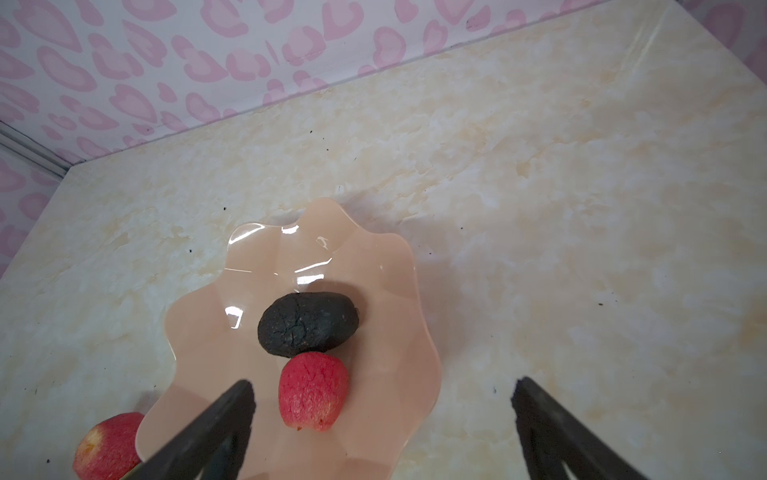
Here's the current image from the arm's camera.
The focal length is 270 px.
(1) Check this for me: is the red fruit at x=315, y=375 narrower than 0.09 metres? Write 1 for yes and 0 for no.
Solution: 1
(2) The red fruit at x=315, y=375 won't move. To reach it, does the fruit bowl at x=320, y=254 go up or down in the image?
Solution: down
